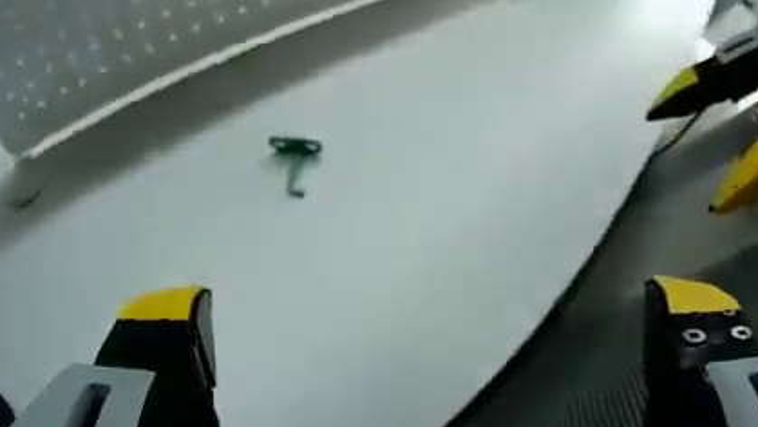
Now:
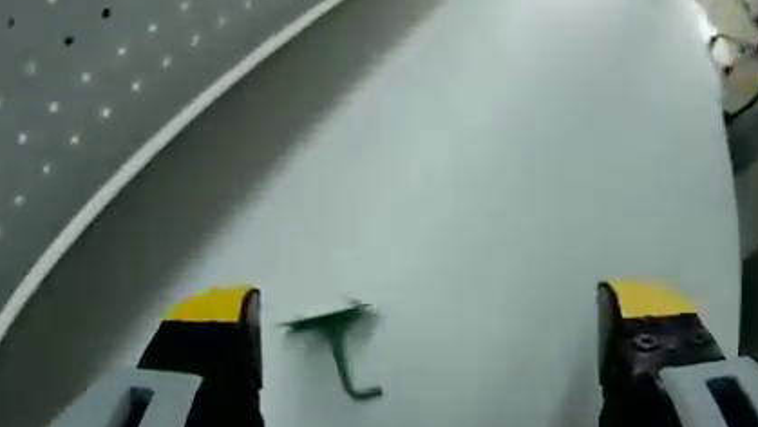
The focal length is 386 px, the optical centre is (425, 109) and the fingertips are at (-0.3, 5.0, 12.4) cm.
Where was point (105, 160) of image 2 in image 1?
[185, 56]
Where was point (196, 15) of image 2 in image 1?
out of view
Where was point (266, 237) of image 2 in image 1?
[278, 110]
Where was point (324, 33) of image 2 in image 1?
[358, 18]
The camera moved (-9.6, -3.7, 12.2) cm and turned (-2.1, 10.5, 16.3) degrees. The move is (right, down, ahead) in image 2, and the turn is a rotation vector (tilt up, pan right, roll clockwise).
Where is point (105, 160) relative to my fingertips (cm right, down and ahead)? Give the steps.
Match in image 1: (185, 56)
Lens distortion: too large to triangulate
Depth ≈ 17.1 cm
Right of the camera ≈ -19.2 cm
Down from the camera ≈ 3.1 cm
Offset = (right, down, depth) − fingertips = (-19.2, 3.1, 17.1) − (-0.3, 5.0, 12.4) = (-18.9, -1.9, 4.7) cm
Between the fingers? no
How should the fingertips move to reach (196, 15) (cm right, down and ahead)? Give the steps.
Match in image 1: out of view, so can't triangulate
Depth ≈ 20.9 cm
Right of the camera ≈ -14.6 cm
Down from the camera ≈ -6.0 cm
Offset = (right, down, depth) − fingertips = (-14.6, -6.0, 20.9) − (-0.3, 5.0, 12.4) = (-14.3, -11.0, 8.5) cm
Between the fingers? no
